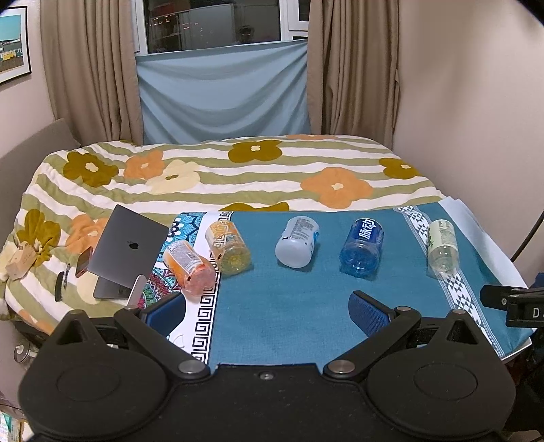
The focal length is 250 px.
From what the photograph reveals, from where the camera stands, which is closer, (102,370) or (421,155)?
(102,370)

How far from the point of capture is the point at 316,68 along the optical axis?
4.012 feet

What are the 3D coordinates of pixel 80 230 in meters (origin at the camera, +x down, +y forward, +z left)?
(-0.024, 0.800, 0.733)

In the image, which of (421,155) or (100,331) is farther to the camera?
(421,155)

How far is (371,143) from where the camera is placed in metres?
1.331

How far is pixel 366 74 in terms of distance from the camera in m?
1.239

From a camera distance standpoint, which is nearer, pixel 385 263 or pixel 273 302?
pixel 273 302

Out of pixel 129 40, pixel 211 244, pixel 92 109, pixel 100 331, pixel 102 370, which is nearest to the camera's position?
pixel 102 370

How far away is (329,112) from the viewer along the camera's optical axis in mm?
1446

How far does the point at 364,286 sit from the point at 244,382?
1.226 feet

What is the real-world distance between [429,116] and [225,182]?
108.3 cm

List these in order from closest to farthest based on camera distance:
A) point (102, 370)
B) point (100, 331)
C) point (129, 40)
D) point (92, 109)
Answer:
point (102, 370) < point (100, 331) < point (129, 40) < point (92, 109)

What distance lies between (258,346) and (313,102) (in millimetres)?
1485

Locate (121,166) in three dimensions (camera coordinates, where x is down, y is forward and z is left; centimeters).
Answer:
(-37.6, 116.4, 78.2)

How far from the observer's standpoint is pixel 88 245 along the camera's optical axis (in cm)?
76.9

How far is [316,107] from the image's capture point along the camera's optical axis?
55.96 inches

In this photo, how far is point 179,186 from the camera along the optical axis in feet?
3.305

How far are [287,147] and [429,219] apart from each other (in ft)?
2.783

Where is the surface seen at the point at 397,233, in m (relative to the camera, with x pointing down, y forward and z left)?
(-0.006, 0.481, -0.272)

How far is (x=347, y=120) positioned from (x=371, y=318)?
1.626 m

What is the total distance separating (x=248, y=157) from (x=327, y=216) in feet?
2.385

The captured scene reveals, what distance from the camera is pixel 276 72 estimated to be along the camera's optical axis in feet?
4.407

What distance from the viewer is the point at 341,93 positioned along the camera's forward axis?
4.302ft
